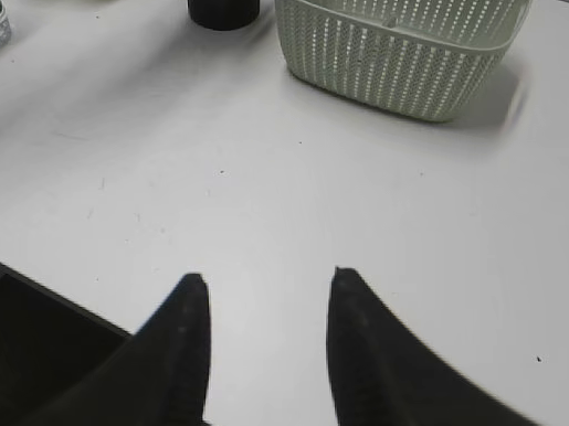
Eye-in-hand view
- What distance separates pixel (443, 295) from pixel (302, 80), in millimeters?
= 245
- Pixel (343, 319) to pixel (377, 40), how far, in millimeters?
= 361
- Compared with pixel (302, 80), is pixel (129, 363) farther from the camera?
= no
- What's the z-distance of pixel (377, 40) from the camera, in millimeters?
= 423
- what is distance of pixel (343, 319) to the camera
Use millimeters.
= 104
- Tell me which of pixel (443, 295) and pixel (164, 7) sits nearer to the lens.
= pixel (443, 295)
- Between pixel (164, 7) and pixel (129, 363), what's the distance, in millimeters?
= 563
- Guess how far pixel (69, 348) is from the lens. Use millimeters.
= 1138
